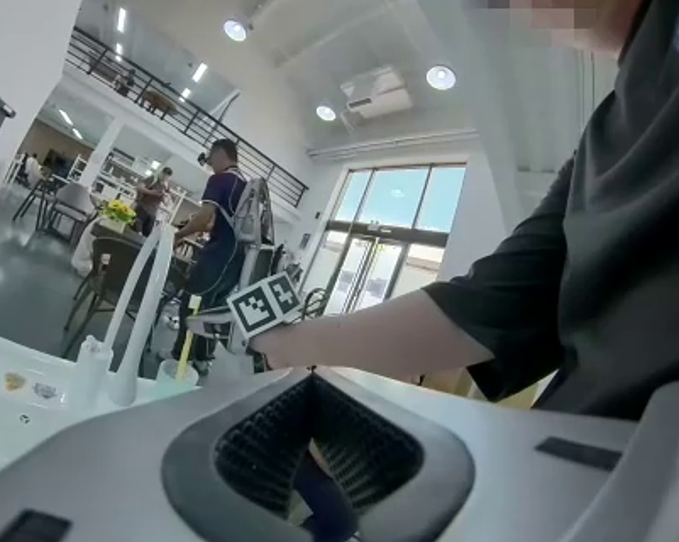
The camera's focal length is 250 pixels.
Q1. Tell me whether the point at (121, 166) is closer to the camera than the cup @ (168, 375).
A1. Nope.

Q2. Tell me the distance from the viewpoint to the point at (307, 17).
A2. 359 centimetres.

Q3. Tell me the distance from the viewpoint to the point at (117, 105).
A3. 328 centimetres.

Q4. depth from camera for the point at (341, 248)
A4. 638 centimetres.

Q5. in the picture how much farther away the point at (532, 160) is than the point at (493, 392)
A5. 168 centimetres.

Q6. If you measured straight from the cup @ (168, 375) to the point at (121, 166) with a ruler, what would you get?
A6. 569 centimetres.

Q7. how far between the point at (307, 17) and the point at (117, 105)
A7. 422 centimetres.

Q8. How much distance separates the camera from the point at (347, 221)?
A8. 651 centimetres.

